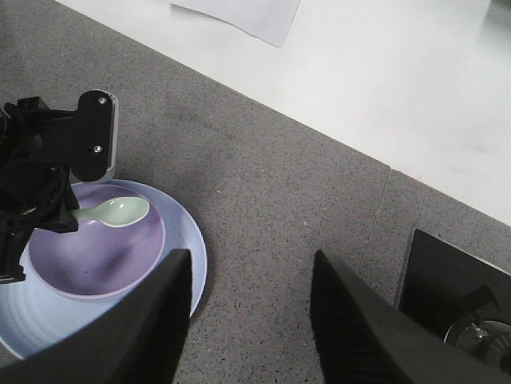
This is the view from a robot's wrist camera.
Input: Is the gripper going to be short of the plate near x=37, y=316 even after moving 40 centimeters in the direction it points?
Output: no
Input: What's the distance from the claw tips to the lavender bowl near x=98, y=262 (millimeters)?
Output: about 375 millimeters
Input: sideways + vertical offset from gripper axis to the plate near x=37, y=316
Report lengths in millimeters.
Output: 215 millimeters left / 200 millimeters down
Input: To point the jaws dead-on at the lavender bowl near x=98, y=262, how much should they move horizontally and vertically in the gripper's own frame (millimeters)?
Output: 173 millimeters left / 176 millimeters down
